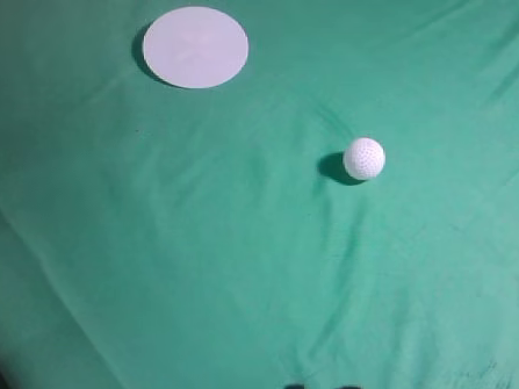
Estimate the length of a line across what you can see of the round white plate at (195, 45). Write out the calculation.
Real size: about 11.9 cm
Edges: (143, 47), (247, 47)
Size in the image = 247 - 143 = 104 px
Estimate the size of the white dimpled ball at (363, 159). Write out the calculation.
Real size: about 4.1 cm
Edges: (363, 137), (363, 179)
Size in the image = 179 - 137 = 42 px
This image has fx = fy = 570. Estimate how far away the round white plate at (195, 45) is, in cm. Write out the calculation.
Distance = focal length * real size / size in the image = 570 * 11.9 / 104 = 65.2 cm
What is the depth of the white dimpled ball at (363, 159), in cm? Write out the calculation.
Distance = focal length * real size / size in the image = 570 * 4.1 / 42 = 55.6 cm
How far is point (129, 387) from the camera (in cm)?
45.8
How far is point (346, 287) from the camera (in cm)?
51.3
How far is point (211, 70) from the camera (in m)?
0.648
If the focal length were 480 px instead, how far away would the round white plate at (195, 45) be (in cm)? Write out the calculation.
Distance = focal length * real size / size in the image = 480 * 11.9 / 104 = 54.9 cm
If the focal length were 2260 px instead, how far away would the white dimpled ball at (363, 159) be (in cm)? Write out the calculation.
Distance = focal length * real size / size in the image = 2260 * 4.1 / 42 = 220.6 cm
